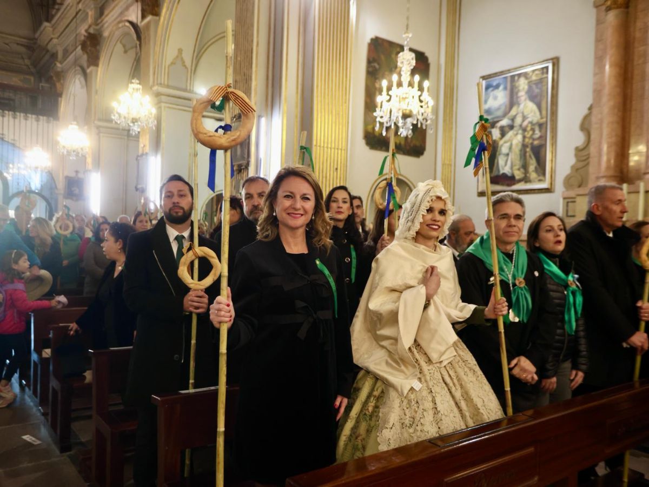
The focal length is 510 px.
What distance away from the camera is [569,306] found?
295cm

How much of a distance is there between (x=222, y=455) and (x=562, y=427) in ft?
4.60

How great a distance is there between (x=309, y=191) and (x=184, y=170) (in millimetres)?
9457

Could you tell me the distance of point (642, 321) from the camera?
3076 mm

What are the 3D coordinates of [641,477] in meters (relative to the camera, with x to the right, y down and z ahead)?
(1.90, 1.40, 3.05)

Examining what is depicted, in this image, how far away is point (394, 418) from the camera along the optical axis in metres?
2.15

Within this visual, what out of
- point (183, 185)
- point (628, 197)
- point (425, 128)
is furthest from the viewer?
point (425, 128)

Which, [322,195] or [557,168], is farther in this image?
[557,168]

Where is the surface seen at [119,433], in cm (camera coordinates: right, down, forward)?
(-123, 114, 304)

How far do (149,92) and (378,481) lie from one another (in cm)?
1095

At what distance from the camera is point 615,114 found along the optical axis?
689 cm

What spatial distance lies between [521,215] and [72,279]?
6.05 meters

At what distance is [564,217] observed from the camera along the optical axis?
7562mm

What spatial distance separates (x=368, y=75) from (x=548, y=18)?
9.72 ft

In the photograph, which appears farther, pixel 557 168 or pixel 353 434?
pixel 557 168

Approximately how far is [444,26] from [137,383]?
8.99 meters

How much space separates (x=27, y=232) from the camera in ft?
20.4

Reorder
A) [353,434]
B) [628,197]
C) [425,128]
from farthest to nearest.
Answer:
[425,128], [628,197], [353,434]

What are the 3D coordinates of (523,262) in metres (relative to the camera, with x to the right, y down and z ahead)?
(1.08, 0.10, 2.75)

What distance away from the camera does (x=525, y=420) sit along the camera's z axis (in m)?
2.00

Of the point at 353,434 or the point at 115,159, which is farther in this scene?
the point at 115,159

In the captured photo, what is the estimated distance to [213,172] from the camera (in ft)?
6.95

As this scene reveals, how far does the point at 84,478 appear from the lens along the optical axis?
3.37m
